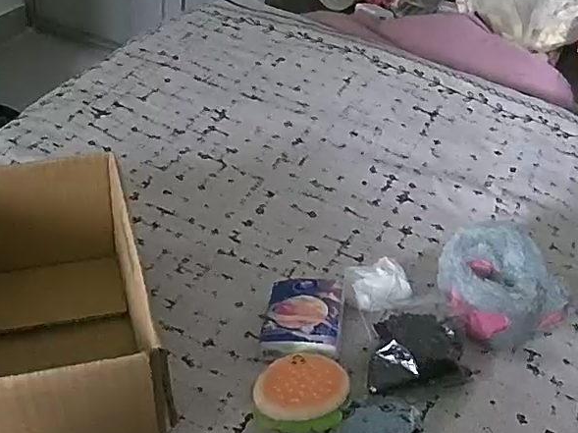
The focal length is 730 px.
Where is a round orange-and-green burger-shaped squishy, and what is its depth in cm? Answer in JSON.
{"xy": [300, 395], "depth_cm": 43.1}
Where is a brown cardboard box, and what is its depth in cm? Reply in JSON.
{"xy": [17, 342], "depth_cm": 48.9}
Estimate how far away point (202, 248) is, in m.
0.568
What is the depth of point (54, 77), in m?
1.621
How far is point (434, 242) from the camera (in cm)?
58.6
